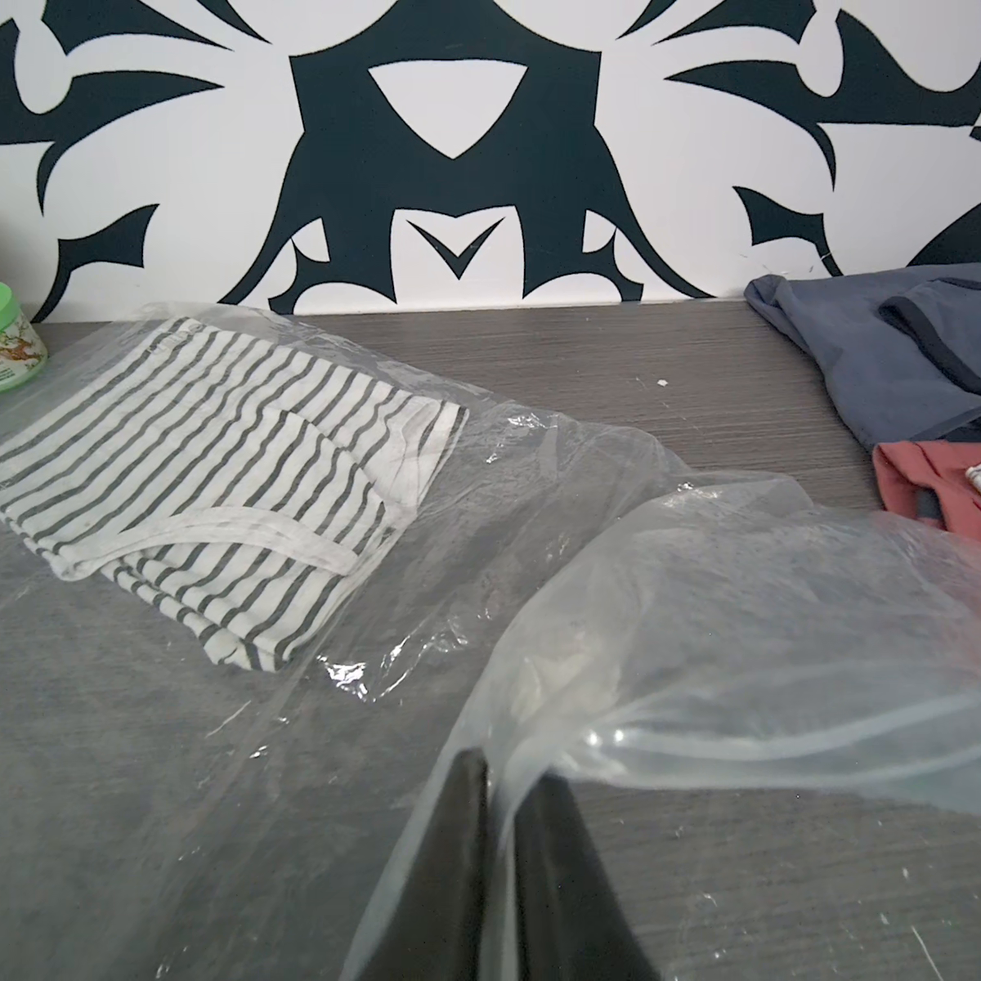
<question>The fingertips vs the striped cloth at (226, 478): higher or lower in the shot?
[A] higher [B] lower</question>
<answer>B</answer>
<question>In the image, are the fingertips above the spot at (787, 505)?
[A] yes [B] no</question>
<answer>B</answer>
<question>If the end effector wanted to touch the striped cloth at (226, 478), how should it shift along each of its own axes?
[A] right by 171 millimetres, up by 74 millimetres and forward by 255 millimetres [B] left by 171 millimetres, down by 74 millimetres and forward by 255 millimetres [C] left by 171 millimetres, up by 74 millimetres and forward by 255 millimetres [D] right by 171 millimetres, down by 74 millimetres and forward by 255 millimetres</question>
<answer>B</answer>
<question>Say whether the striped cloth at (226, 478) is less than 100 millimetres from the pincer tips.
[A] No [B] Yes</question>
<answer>A</answer>
